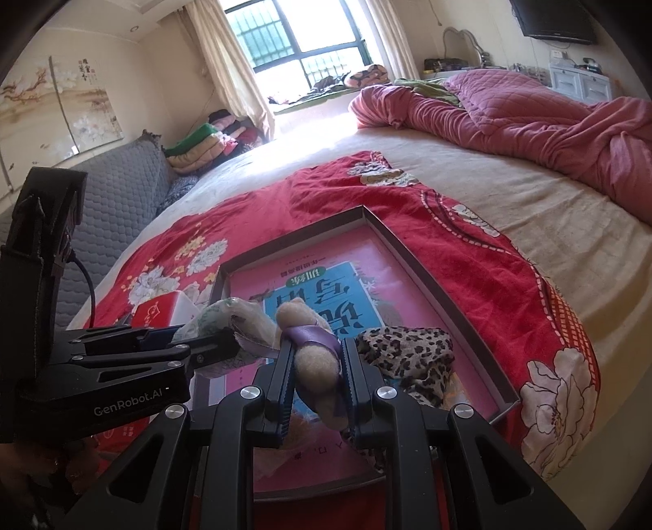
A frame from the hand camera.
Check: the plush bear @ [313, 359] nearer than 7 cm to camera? no
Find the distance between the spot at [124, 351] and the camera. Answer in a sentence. The z-distance from the camera to the spot at [124, 351] is 13.1 cm.
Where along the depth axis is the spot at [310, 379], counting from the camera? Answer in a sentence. The picture puts the spot at [310, 379] at a depth of 9.5 cm.
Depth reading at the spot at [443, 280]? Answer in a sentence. In this image, the depth of the spot at [443, 280] is roughly 23.1 cm.
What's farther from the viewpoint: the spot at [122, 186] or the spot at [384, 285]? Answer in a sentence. Of the spot at [122, 186] and the spot at [384, 285], the camera is farther from the spot at [122, 186].
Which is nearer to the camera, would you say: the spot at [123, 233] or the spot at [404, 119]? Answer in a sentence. Between the spot at [123, 233] and the spot at [404, 119], the one closer to the camera is the spot at [404, 119].
